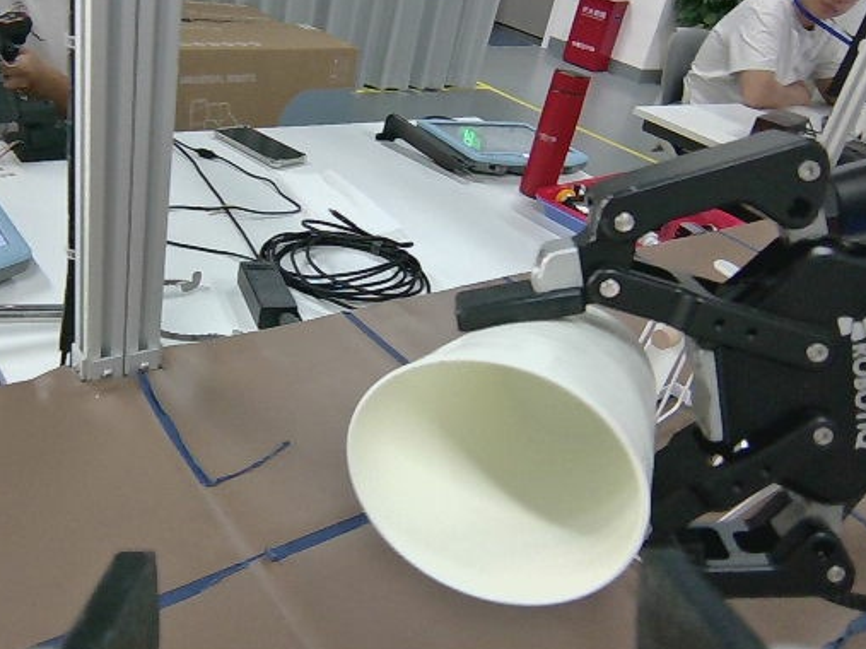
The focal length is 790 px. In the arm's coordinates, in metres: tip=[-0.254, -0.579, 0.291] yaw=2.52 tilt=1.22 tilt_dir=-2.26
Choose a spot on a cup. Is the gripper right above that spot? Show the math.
Cup: at (501, 453)
Where the gripper would land: below the picture
Offset right in the picture ~ 0.043 m
Offset up in the picture ~ 0.084 m
Picture right, in the arm's axes = (cos(yaw), sin(yaw)) = (cos(2.52), sin(2.52)) = (-0.813, 0.582)
Picture up, in the arm's axes = (-sin(yaw), cos(yaw)) = (-0.582, -0.813)
Move = offset right * picture right + offset up * picture up = 0.043 * (-0.813, 0.582) + 0.084 * (-0.582, -0.813) = (-0.084, -0.043) m
Goal = tip + move = (-0.254, -0.579) + (-0.084, -0.043) = (-0.338, -0.622) m
Distance to move = sqrt((-0.084)**2 + (-0.043)**2) = 0.094 m
Lined up (within 0.02 m)? 0.094 >= 0.02, so no
